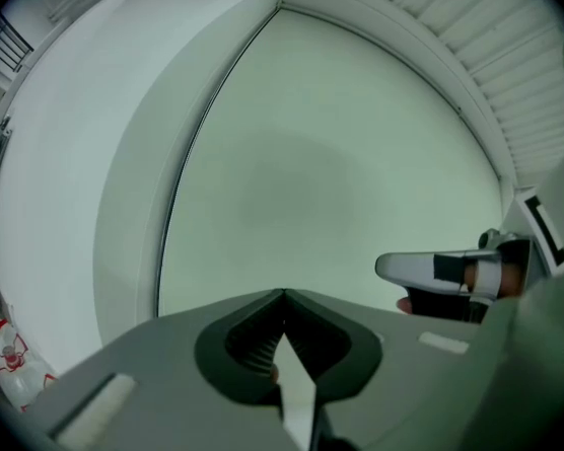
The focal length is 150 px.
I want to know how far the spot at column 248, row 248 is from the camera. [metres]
0.379
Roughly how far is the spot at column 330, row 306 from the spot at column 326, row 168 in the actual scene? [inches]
16.2
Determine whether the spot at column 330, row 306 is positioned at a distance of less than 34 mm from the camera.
nope
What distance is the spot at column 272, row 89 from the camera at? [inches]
15.3
